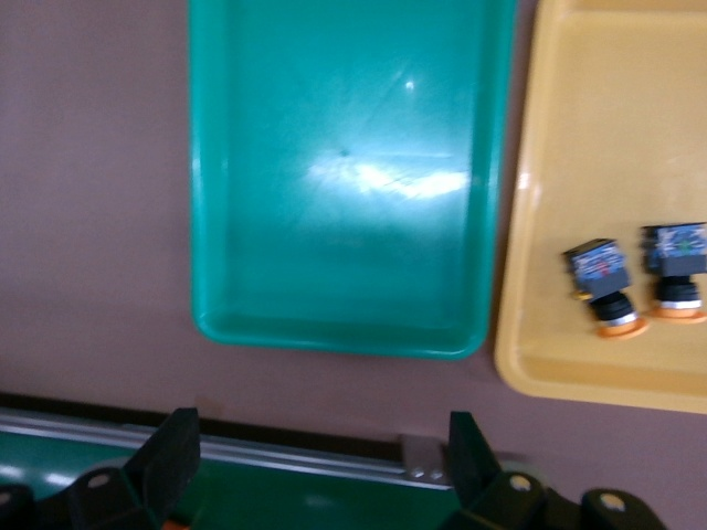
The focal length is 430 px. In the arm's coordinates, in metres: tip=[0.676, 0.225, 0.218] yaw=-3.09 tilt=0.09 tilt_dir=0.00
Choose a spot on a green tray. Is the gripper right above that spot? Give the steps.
Green tray: pixel (344, 166)
Going straight down, the gripper lands at: (364, 306)
Offset right in the image: about -0.017 m
Offset up in the image: about 0.122 m
Image right, in the arm's axes = (cos(yaw), sin(yaw)) = (cos(-3.09), sin(-3.09)) = (-0.999, -0.052)
Image up, in the arm's axes = (-sin(yaw), cos(yaw)) = (0.052, -0.999)
Move = offset right * image right + offset up * image up = -0.017 * (-0.999, -0.052) + 0.122 * (0.052, -0.999) = (0.023, -0.121) m
New position = tip + move = (0.676, 0.225) + (0.023, -0.121) = (0.699, 0.104) m
Length of the move = sqrt(0.023^2 + (-0.121)^2) = 0.123 m
Lined up (within 0.02 m)? 0.123 >= 0.02, so no
